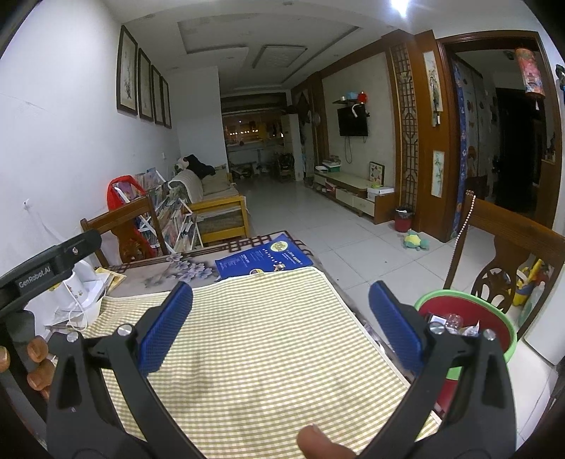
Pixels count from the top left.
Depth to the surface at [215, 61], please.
Estimated at 244cm.

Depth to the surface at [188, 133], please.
Estimated at 324cm.

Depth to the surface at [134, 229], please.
Estimated at 92cm.

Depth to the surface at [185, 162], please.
Estimated at 304cm.

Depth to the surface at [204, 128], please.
Estimated at 331cm.

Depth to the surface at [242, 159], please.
Estimated at 577cm.

